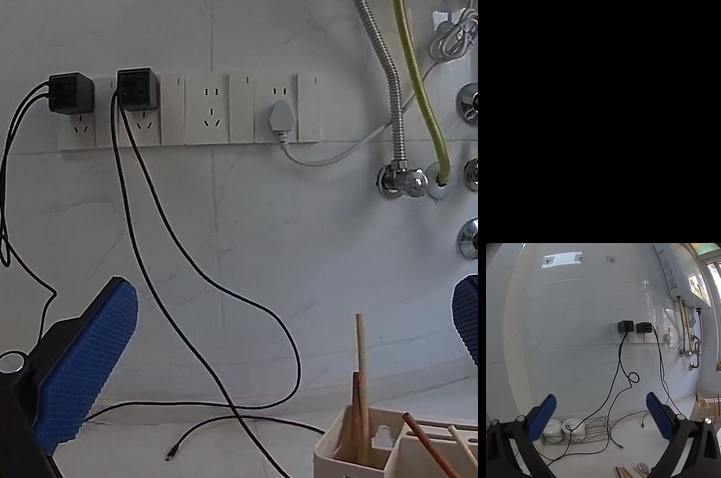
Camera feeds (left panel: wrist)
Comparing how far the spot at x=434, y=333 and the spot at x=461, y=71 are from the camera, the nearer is the spot at x=461, y=71.
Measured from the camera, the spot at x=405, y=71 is 18.6 in away.
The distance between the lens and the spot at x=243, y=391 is 22.4 in.
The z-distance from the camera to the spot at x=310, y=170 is 20.0 in.
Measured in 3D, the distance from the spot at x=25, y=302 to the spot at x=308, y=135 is 18.3 in.
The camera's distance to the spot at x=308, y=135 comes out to 19.3 in.
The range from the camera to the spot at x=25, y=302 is 20.8 in.
